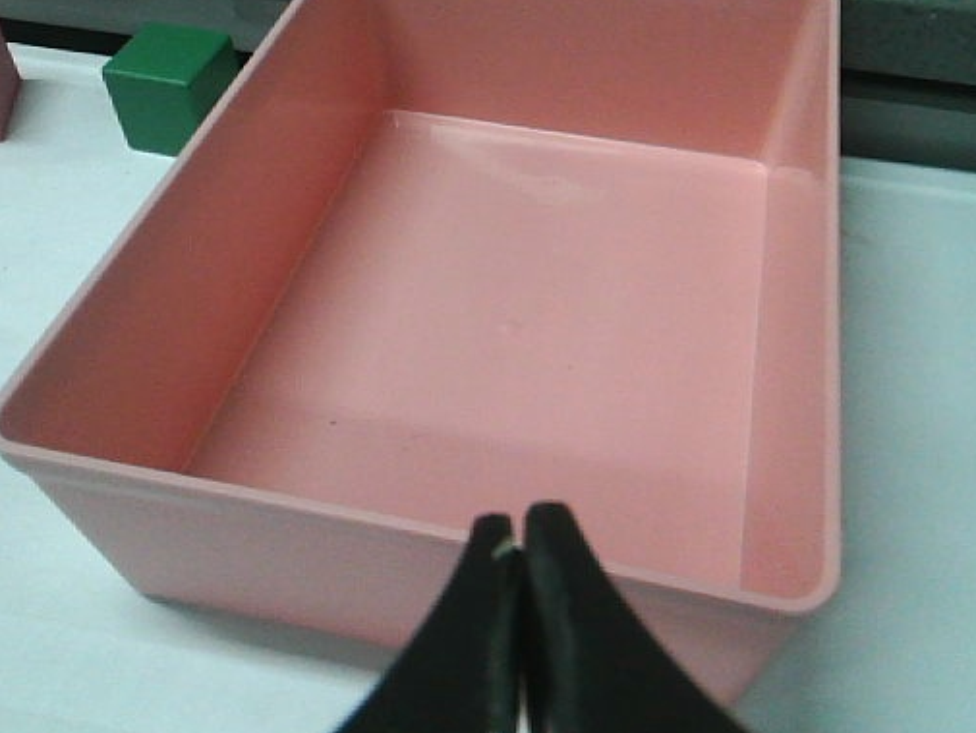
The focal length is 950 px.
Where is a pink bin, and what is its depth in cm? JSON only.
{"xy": [489, 248], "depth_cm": 46.5}
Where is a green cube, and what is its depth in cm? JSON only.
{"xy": [171, 72], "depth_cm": 47.9}
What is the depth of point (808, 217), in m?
0.374
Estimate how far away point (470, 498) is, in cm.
37.0
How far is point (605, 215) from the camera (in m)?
0.483
